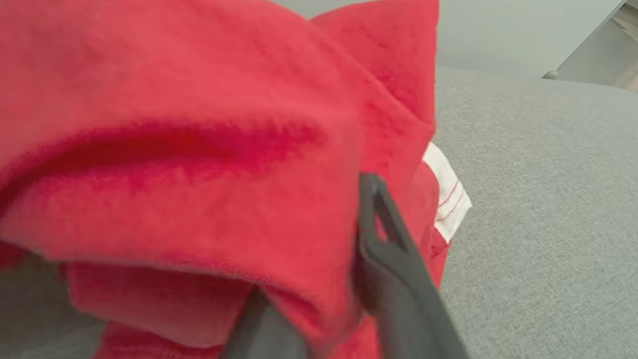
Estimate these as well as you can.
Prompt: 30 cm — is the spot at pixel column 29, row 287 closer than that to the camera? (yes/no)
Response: Yes.

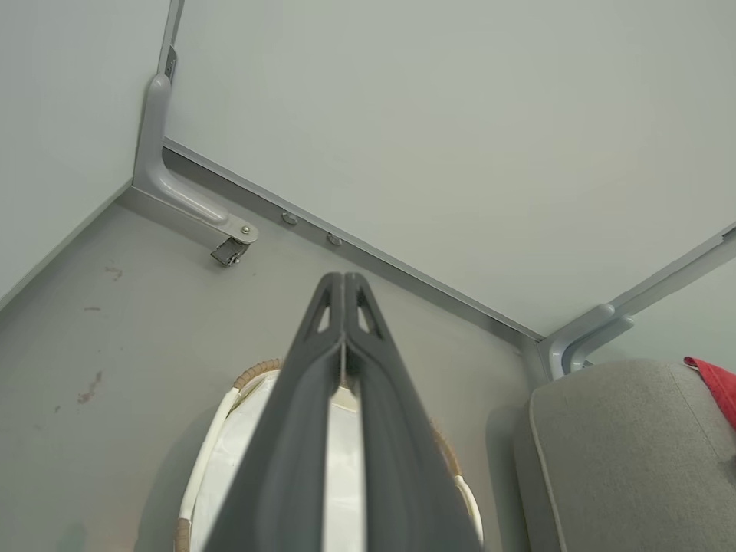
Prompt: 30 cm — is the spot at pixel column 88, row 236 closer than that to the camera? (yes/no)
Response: No.

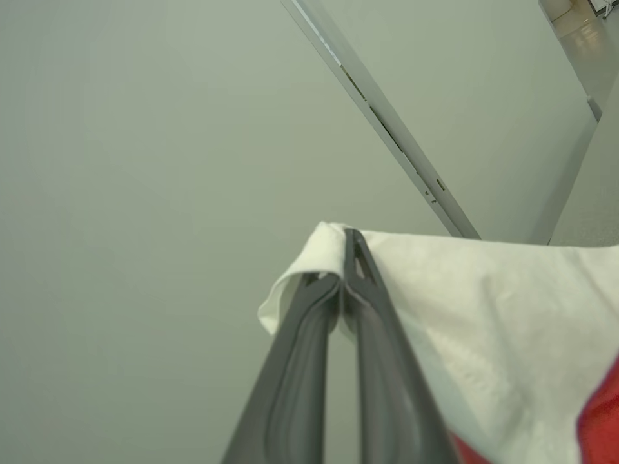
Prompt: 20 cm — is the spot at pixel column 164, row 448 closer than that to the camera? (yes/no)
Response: No.

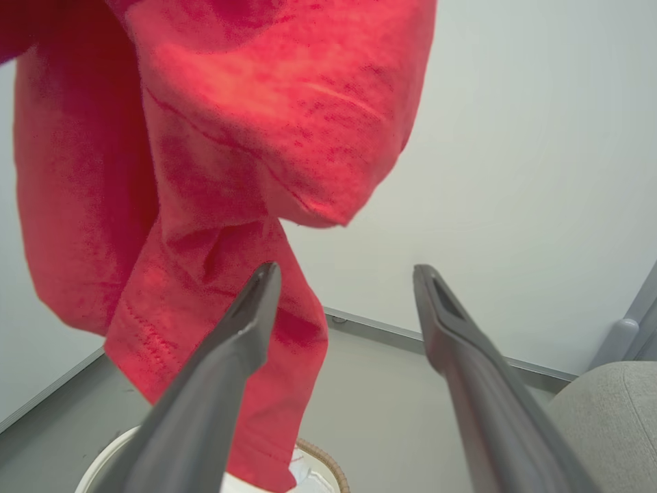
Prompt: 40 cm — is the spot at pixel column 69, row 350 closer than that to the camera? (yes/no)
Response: No.

